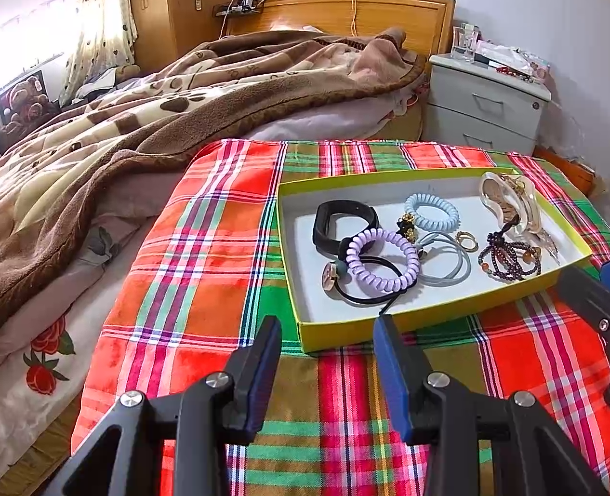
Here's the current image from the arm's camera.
Operator: Which would the camera see as farther away: point [245, 364] or point [214, 481]?
1) point [245, 364] 2) point [214, 481]
Robot: 1
Operator: From the camera, how far is point [101, 260]?
1) 36 cm 2) 25 cm 3) 78 cm 4) 53 cm
Robot: 1
Operator: Can you tell me which is farther away, point [551, 334] or point [92, 125]?
1) point [551, 334] 2) point [92, 125]
Robot: 2
Operator: Point [498, 63] closer than point [346, 378]?
1) No 2) Yes
Robot: 1
Operator: Please determine how far apart point [101, 260] and point [551, 334] are.
1) 13 cm 2) 26 cm 3) 6 cm 4) 53 cm
Robot: 4
